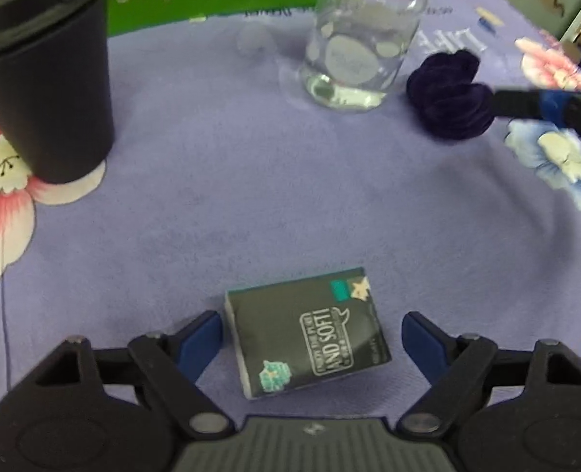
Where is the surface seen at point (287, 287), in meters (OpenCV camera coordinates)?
(-0.001, 0.022, 0.151)

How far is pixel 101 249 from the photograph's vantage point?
17.1cm

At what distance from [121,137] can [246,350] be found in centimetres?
15.7

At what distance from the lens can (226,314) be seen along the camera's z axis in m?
0.165

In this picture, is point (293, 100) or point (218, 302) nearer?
point (218, 302)

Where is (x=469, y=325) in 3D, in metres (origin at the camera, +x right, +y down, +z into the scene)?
(0.097, 0.049, 0.176)

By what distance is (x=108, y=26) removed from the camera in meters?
0.243

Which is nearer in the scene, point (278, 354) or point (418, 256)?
point (278, 354)

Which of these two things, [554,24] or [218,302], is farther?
[554,24]

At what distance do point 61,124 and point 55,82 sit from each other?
0.028m

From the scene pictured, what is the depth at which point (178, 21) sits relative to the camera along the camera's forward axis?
27.1 cm

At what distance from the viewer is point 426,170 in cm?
23.0

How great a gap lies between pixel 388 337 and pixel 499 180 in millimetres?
154

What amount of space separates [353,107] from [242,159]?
3.65 inches

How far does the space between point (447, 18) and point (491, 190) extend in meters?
0.272

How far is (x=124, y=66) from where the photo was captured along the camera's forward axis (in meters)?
0.238

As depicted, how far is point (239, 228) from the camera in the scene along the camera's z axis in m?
0.189

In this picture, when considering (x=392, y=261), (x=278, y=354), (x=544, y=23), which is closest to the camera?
(x=278, y=354)

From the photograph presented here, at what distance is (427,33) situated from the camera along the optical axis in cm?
32.8

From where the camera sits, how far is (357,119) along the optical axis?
24.4 cm

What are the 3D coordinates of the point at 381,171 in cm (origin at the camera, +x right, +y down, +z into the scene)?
(5.8, -4.1, 22.3)

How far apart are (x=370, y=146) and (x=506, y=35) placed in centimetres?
36.0

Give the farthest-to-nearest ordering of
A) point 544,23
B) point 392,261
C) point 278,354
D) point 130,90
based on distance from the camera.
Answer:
point 544,23
point 130,90
point 392,261
point 278,354
